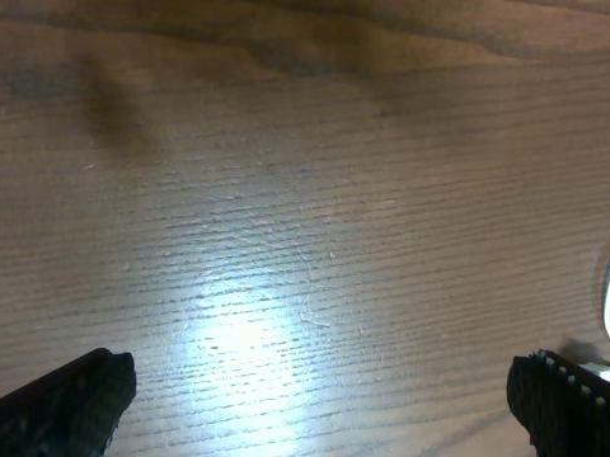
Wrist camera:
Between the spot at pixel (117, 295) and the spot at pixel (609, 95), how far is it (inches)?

8.9 in

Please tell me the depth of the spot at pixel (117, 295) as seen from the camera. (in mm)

162 mm

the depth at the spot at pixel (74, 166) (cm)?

14.6 cm

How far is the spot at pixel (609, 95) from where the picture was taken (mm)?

178 mm

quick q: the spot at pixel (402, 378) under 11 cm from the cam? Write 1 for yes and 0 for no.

0

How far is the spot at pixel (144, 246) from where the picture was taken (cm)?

15.9 cm

